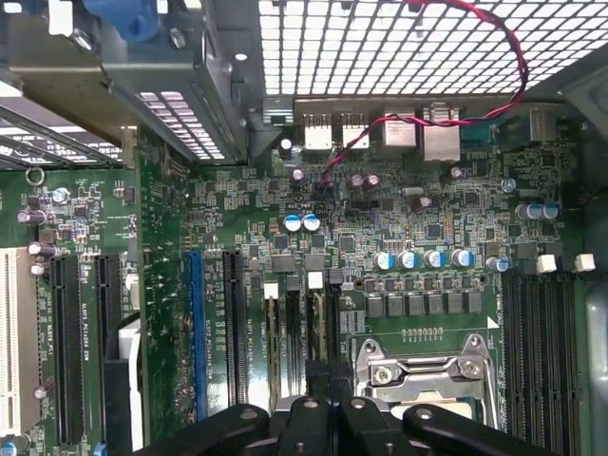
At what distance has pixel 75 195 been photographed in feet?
0.611

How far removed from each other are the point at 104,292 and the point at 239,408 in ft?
0.368

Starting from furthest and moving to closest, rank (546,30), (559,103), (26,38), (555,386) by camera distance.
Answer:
(555,386), (559,103), (546,30), (26,38)

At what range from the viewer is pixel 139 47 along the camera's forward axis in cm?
8.0

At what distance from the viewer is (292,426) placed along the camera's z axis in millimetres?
97

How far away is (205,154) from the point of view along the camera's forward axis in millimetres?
167

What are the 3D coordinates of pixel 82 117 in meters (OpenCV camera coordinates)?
(-0.065, -0.034, 0.109)

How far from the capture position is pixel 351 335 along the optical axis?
7.61 inches

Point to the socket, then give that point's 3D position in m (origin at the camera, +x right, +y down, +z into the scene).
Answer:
(425, 371), at (0.063, 0.071, 0.191)

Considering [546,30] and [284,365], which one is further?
[284,365]

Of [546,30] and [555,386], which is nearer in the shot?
[546,30]

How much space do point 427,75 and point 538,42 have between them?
36 mm

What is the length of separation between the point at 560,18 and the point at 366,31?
0.055 meters

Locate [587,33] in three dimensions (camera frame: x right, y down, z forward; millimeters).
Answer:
(87, -61, 114)

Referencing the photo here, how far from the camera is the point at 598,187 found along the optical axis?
188mm

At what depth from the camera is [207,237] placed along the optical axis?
190 mm

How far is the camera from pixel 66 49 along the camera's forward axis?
0.264ft

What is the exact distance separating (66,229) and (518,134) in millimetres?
229
